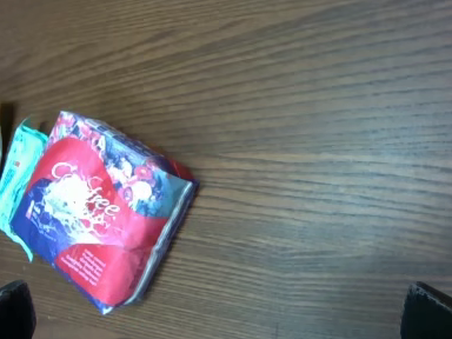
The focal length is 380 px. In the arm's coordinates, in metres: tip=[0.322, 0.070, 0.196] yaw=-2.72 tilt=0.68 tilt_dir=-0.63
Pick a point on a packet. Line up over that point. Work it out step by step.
Packet: at (105, 201)
Where the gripper would land: (318, 248)
Error right in the picture: about -0.150 m
Error up in the picture: about 0.034 m
Picture right, in the arm's axes = (cos(yaw), sin(yaw)) = (cos(-2.72), sin(-2.72)) = (-0.912, -0.409)
Picture up, in the arm's axes = (-sin(yaw), cos(yaw)) = (0.409, -0.912)
Move = error right * picture right + error up * picture up = -0.150 * (-0.912, -0.409) + 0.034 * (0.409, -0.912) = (0.151, 0.030) m
Goal = tip + move = (0.322, 0.070) + (0.151, 0.030) = (0.473, 0.100) m
Distance to move = sqrt(0.151^2 + 0.030^2) = 0.154 m
Lined up before moving (within 0.02 m)? 0.154 >= 0.02, so no
